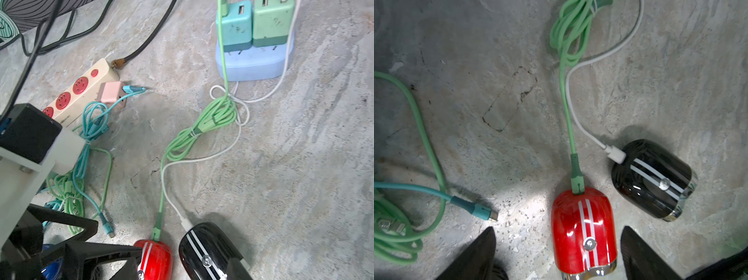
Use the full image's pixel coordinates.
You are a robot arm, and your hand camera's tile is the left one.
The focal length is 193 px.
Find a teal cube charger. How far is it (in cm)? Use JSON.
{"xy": [233, 23], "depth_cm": 22.9}
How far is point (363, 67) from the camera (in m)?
0.236
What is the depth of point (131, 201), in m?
0.285
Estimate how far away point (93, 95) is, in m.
0.372
